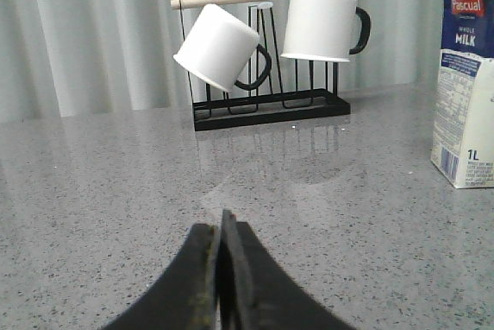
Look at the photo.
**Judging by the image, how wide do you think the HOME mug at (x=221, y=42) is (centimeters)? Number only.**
8.7

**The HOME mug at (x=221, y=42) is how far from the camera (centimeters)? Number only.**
54.0

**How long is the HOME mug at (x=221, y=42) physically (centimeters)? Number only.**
12.5

